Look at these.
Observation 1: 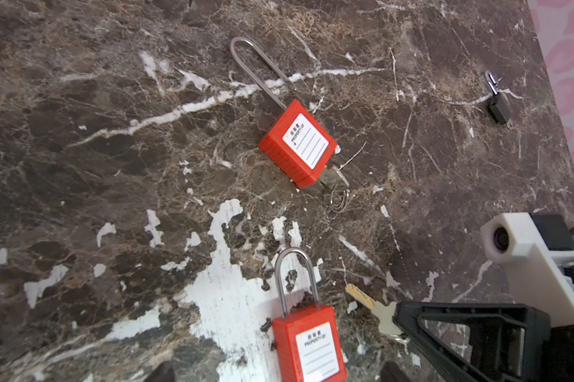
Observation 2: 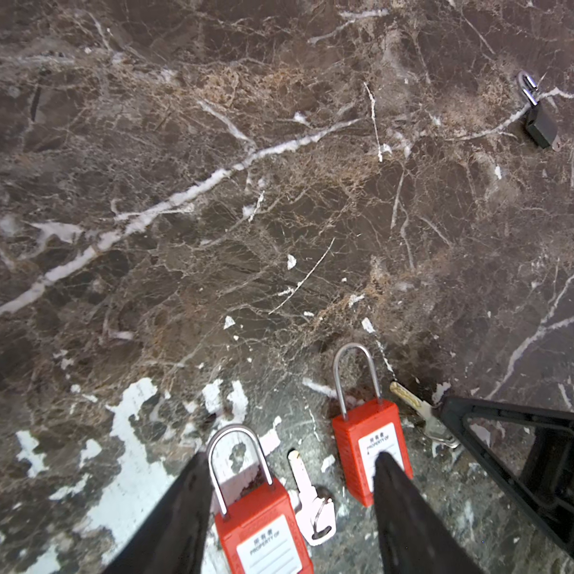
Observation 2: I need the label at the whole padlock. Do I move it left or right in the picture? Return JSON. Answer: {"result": "right"}
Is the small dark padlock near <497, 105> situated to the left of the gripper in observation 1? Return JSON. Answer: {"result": false}
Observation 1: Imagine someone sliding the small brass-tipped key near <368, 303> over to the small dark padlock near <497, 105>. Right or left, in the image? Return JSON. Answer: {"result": "right"}
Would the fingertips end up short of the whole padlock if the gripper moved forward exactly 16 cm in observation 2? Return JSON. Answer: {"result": false}
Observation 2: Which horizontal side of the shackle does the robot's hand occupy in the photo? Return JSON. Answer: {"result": "left"}
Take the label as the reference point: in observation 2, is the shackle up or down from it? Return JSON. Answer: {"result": "up"}
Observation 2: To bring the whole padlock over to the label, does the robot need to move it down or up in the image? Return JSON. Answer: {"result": "down"}
